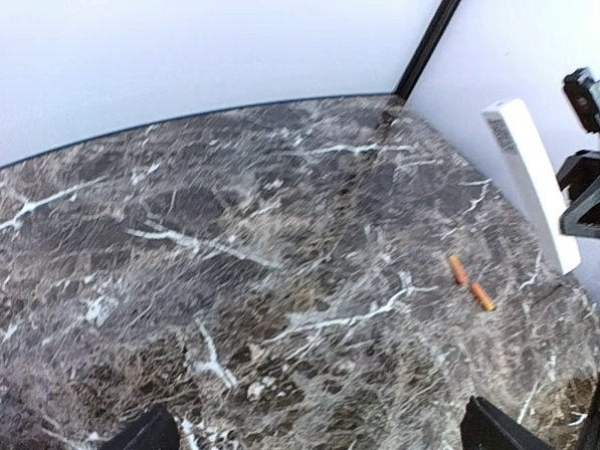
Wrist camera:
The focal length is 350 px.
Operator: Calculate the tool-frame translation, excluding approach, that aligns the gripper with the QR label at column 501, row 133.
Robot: Right: 128 millimeters and up: 72 millimeters
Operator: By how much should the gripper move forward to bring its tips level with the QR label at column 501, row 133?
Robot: 161 millimeters
